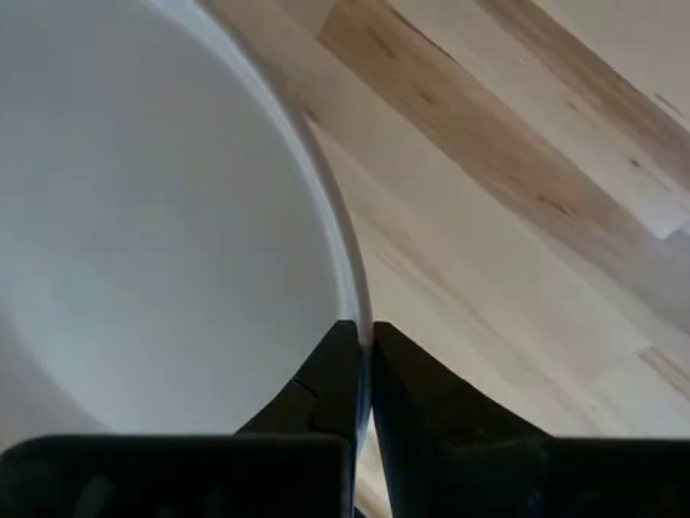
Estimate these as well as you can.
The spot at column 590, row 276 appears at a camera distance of 28 centimeters.
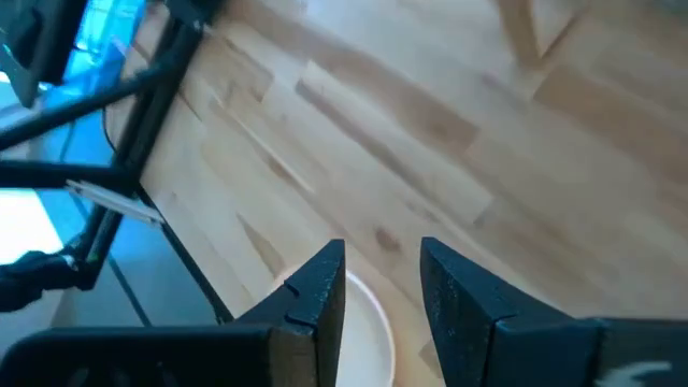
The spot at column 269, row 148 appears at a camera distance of 48 centimeters.
